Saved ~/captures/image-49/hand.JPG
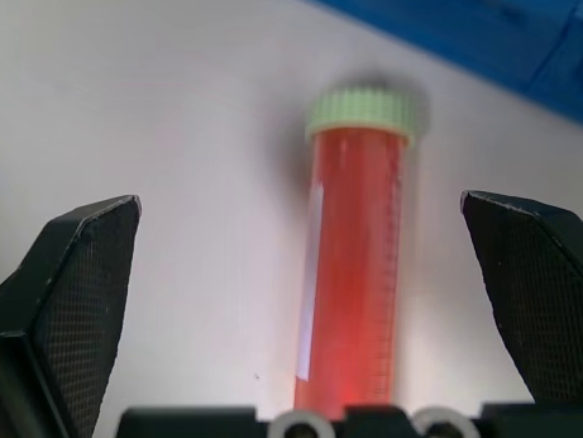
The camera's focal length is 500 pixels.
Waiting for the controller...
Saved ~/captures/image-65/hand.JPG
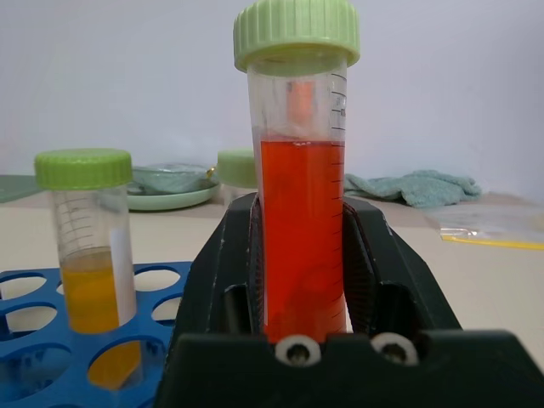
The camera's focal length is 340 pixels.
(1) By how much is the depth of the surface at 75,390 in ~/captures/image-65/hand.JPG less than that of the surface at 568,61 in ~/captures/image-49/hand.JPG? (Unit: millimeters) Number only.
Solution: 40
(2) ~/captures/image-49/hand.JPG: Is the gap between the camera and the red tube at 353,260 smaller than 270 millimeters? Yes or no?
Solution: yes
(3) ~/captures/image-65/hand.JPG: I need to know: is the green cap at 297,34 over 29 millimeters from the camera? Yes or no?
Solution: yes
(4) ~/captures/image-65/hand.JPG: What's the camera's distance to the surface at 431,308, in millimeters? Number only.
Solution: 63
